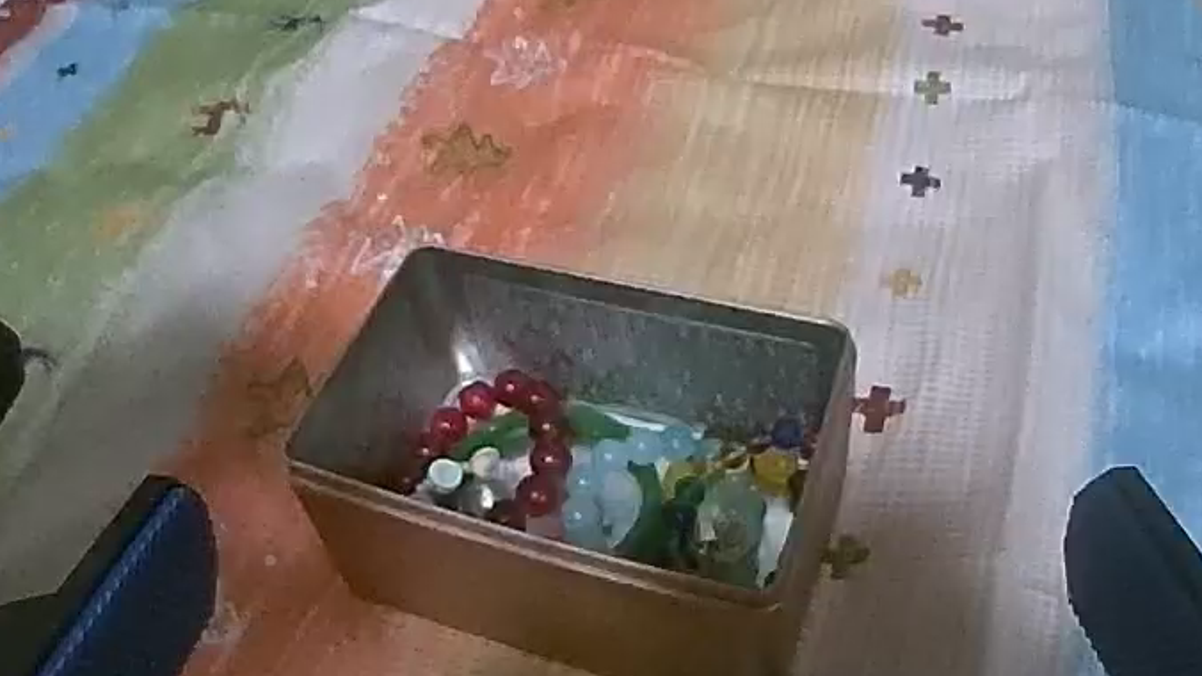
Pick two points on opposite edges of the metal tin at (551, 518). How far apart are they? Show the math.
True span ≈ 11.0 cm
Edge pixels: (517, 647), (616, 283)
Span in pixels = √((616 − 517)² + (647 − 283)²) = 377 px
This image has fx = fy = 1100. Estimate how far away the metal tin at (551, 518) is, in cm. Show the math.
Depth = focal length × true span / span in pixels = 1100 × 11.0 / 377 = 32.1 cm
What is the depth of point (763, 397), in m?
0.324
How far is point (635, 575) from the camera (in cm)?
25.0
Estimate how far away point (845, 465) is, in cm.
32.2
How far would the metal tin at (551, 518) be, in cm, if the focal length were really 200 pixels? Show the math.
Depth = focal length × true span / span in pixels = 200 × 11.0 / 377 = 5.8 cm
